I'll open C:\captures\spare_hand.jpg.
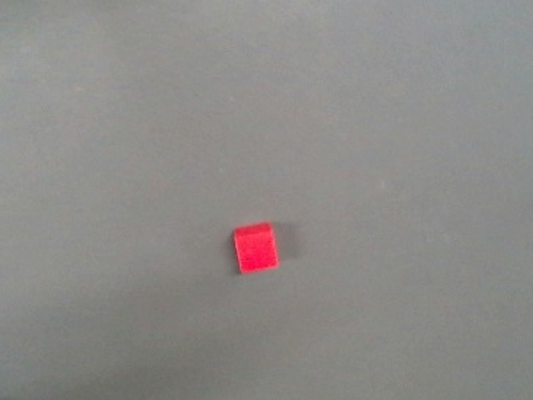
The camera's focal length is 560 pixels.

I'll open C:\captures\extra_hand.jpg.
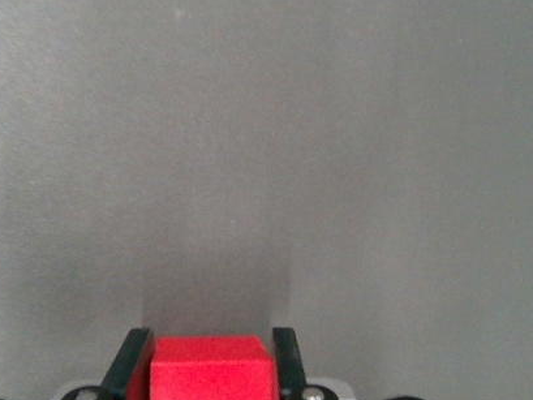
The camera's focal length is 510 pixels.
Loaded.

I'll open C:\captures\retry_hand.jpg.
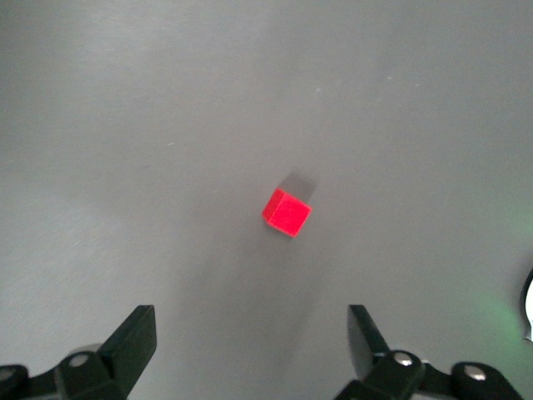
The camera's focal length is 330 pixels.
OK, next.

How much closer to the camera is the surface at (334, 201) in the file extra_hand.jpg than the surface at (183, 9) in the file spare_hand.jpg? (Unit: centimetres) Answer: 31.1 cm
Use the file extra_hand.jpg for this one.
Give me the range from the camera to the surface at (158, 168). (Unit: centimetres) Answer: 17.4 cm
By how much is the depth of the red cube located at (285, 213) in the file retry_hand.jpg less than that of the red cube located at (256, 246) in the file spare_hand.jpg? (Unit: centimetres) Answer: 18.8 cm
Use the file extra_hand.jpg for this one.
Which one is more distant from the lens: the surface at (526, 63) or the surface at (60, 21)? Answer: the surface at (526, 63)
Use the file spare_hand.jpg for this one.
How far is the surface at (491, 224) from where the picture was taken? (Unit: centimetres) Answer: 56.6 cm
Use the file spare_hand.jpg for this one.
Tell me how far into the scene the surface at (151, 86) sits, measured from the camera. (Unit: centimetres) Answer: 51.8 cm
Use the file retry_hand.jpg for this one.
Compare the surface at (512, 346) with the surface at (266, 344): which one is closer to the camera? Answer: the surface at (266, 344)
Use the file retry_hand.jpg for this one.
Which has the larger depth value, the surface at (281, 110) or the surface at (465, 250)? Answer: the surface at (465, 250)
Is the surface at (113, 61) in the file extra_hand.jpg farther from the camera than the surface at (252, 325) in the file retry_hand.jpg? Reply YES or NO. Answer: NO
